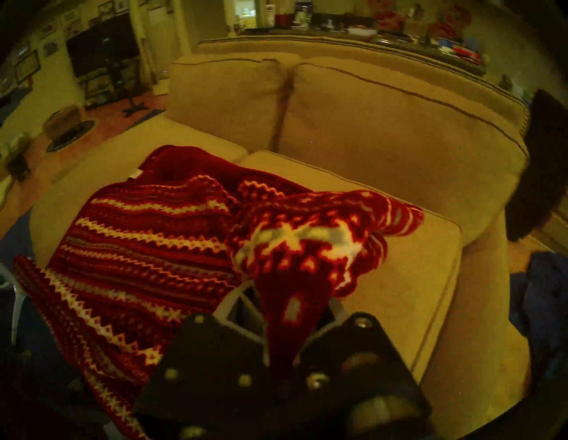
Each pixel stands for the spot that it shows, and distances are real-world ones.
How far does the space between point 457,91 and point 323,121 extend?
0.382 metres

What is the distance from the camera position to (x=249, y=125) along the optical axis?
0.686 metres

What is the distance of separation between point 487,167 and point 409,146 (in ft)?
0.584

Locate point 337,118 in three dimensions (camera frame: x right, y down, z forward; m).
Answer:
(0.144, -0.251, 0.525)

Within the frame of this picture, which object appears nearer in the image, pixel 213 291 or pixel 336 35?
pixel 213 291

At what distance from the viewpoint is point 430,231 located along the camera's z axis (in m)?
0.403

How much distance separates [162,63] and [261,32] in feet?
8.422

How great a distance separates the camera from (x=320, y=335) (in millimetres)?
72

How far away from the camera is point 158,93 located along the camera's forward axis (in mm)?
3256

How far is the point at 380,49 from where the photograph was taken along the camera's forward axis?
0.585 meters

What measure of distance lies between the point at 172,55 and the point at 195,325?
13.765 ft

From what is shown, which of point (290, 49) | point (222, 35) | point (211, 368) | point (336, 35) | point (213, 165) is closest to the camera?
point (211, 368)

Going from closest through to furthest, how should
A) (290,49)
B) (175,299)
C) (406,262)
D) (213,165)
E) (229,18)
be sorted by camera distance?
(175,299), (406,262), (213,165), (290,49), (229,18)

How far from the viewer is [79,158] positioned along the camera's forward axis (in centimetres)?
73.6

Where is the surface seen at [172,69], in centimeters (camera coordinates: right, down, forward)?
(-47.3, -65.6, 85.4)

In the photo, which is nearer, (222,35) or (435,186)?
(435,186)

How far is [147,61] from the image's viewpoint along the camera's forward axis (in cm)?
288.8

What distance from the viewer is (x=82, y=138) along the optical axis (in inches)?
98.50

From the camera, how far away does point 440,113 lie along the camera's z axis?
1.356 feet

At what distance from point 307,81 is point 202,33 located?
3.576 m

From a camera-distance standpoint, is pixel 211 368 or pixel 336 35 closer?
pixel 211 368

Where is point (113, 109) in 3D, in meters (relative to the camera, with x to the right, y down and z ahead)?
(-2.747, -1.790, 3.101)

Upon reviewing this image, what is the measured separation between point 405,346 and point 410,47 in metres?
1.456
